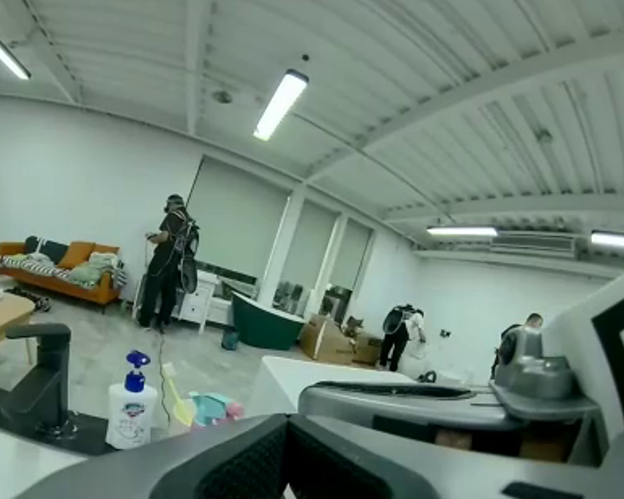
### the depth at the spot at (333, 254)? In m, please. Digits only.
4.48

### Which of the spot at (335, 344) and the spot at (113, 365) is at the greater distance from the camera?
spot at (335, 344)

### Could you work out the distance between the spot at (113, 365) and the spot at (333, 254)? In m, please. Digits only.
3.73

